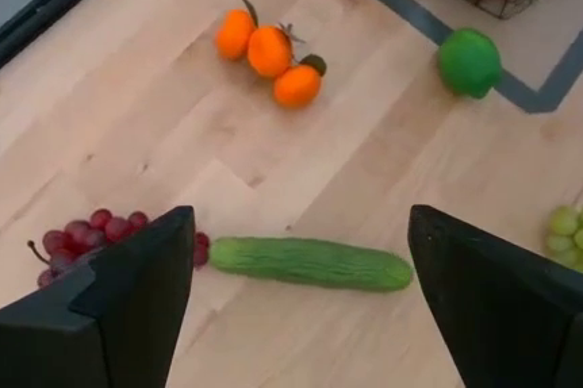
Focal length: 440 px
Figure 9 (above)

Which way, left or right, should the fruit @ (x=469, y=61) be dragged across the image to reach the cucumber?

Left.

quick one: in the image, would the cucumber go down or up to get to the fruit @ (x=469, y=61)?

Up.

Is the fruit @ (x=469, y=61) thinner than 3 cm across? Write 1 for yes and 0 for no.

0

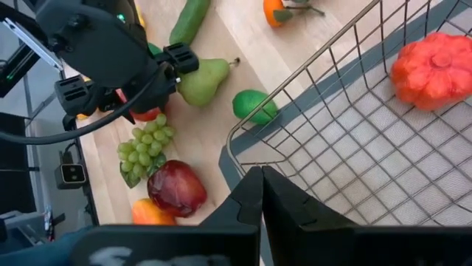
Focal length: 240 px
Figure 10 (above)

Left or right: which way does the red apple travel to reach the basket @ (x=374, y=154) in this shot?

Right.

